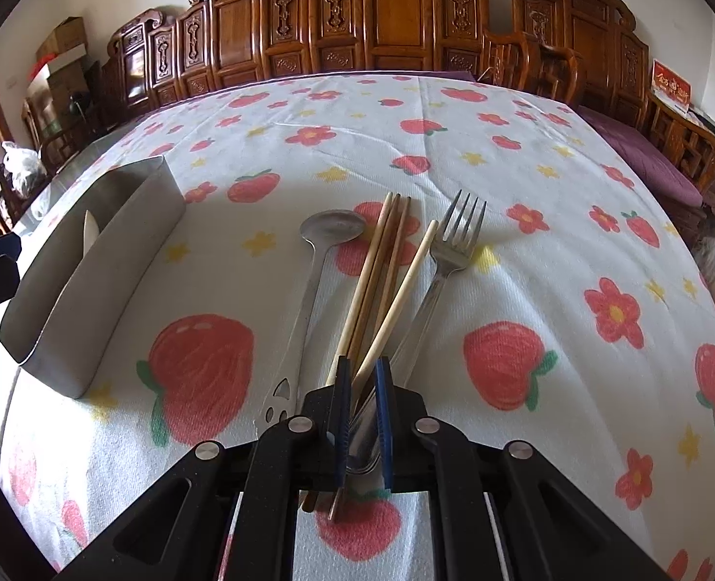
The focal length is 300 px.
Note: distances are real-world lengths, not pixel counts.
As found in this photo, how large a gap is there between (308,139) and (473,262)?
0.227 meters

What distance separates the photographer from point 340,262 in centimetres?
18.2

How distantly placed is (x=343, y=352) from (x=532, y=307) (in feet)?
0.361

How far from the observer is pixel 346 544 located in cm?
9.1

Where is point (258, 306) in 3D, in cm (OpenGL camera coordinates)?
(-5.7, -0.9, -16.6)

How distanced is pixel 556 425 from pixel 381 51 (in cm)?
125.0

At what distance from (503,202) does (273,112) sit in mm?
344

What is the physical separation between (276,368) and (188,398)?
0.053 metres

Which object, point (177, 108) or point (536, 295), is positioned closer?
point (536, 295)

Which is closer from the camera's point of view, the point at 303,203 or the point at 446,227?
the point at 446,227

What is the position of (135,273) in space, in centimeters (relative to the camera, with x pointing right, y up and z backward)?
(-16.7, 1.3, -18.0)

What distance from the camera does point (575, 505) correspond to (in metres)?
0.041

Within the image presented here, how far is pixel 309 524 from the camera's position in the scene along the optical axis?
9.7 centimetres

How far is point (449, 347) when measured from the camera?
0.471 feet

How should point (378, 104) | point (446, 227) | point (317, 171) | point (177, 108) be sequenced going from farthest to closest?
point (177, 108)
point (378, 104)
point (317, 171)
point (446, 227)

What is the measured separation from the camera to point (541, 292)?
0.520 ft

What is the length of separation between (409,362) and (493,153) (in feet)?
0.794

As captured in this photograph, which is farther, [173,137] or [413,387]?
[173,137]

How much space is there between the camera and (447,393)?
129 millimetres

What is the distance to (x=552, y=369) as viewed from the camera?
129mm

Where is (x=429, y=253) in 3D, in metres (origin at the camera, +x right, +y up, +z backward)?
(0.044, 0.023, -0.180)

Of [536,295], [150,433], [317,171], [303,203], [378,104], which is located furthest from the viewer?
[378,104]

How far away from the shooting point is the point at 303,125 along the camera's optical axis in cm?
32.2
